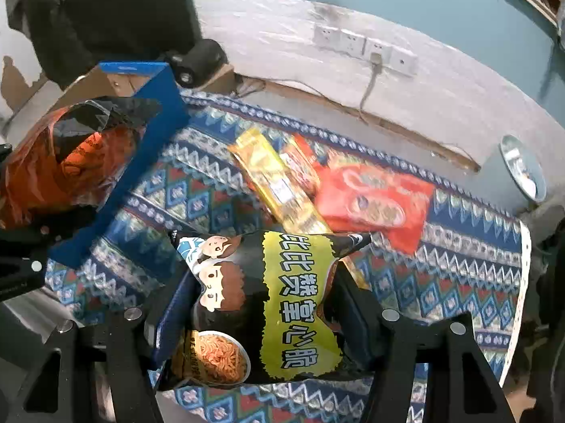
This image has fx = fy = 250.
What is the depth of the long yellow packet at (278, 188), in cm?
25.7
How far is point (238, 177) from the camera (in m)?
0.328
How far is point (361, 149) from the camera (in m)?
0.315
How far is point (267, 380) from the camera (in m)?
0.074
